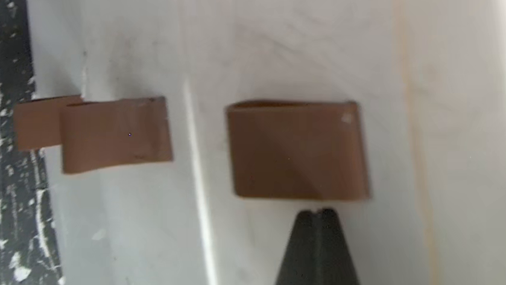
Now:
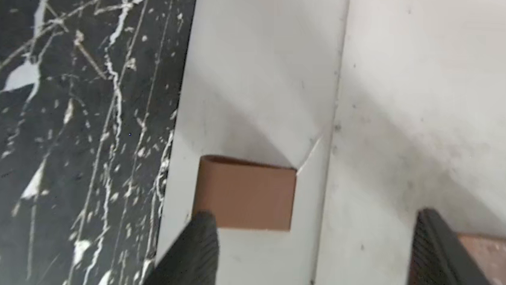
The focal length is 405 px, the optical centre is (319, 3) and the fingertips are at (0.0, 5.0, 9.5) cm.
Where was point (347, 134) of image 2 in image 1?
[90, 56]
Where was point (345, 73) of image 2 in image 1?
[82, 12]
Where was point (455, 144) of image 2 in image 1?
[128, 38]
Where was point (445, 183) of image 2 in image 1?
[129, 70]
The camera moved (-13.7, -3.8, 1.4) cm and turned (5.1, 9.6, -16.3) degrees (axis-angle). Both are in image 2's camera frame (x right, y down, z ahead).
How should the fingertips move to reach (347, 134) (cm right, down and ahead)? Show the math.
In image 1: (90, 56)
Lens distortion: small
With the camera's turn undone = (90, 56) rotated by (-5.1, -9.6, 16.3) degrees = (-24, 15)
Shift in x = -24 - 347 = -371 px
Pixels from centre = -24 - 319 = -343 px
Depth = (focal length * move right - pixels from centre * move ahead) / shift = (405 * (-13.7) - (-343) * 1.4) / (-371) = (-5548.5 - (-480.2)) / (-371) = -5068.3 / (-371) = 13.7 cm
Right of the camera ≈ 1.0 cm
Down from the camera ≈ 4.2 cm
Offset = (right, down, depth) - fingertips = (1.0, 4.2, 13.7) - (0.0, 5.0, 9.5) = (1.0, -0.8, 4.2) cm
Would the fingertips close on that exact spot? no
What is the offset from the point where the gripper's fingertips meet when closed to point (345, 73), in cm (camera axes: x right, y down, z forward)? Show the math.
In image 1: (82, 12)
Lens distortion: small
With the camera's turn undone = (82, 12) rotated by (-5.1, -9.6, 16.3) degrees = (-16, -35)
Shift in x = -16 - 345 = -361 px
Pixels from centre = -16 - 319 = -335 px
Depth = (focal length * move right - pixels from centre * move ahead) / shift = (405 * (-13.7) - (-335) * 1.4) / (-361) = (-5548.5 - (-469)) / (-361) = -5079.5 / (-361) = 14.1 cm
Right of the camera = (x - centre x) * depth / focal length = (345 - 319) * 14.1 / 405 = 0.9 cm
Down from the camera = (y - centre y) * depth / focal length = (73 - 3) * 14.1 / 405 = 2.4 cm
Offset = (right, down, depth) - fingertips = (0.9, 2.4, 14.1) - (0.0, 5.0, 9.5) = (0.9, -2.6, 4.6) cm
Would the fingertips close on that exact spot? no
